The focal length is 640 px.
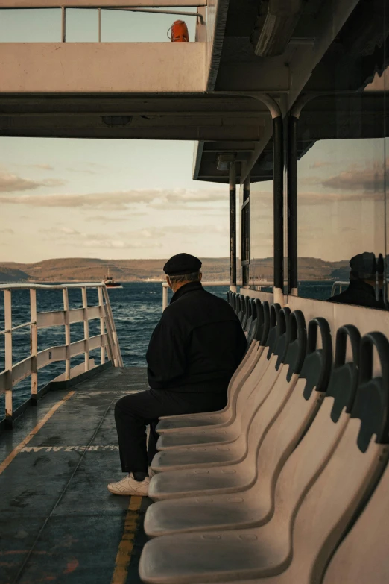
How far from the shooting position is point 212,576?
217 centimetres

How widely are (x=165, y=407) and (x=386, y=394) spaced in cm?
259

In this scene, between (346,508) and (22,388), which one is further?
(22,388)

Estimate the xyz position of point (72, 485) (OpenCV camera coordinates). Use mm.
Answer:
(-885, 1407, 4656)

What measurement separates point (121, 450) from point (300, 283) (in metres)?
1.65

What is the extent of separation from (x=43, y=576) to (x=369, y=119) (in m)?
2.64

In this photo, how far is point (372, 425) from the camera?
1.82 meters

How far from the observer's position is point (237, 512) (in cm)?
268

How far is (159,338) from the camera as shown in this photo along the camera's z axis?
4.08 m

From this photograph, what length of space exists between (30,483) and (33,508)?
1.78 ft

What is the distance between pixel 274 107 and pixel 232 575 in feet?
11.6

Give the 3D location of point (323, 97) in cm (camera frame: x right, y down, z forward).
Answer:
(72, -109, 360)

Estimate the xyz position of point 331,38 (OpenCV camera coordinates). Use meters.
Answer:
(0.72, -1.34, 3.39)

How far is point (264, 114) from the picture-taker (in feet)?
19.4

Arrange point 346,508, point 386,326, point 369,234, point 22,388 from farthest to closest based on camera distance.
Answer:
point 22,388 → point 369,234 → point 386,326 → point 346,508

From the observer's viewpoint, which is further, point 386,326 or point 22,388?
point 22,388

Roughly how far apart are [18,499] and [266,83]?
3.41 m

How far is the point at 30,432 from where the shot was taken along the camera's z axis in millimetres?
6316

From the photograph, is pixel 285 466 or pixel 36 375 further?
pixel 36 375

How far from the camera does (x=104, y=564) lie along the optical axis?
3.36m

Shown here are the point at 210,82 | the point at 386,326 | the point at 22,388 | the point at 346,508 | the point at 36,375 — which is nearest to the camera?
the point at 346,508

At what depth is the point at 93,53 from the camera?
475cm

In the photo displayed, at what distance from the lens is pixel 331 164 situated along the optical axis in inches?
129
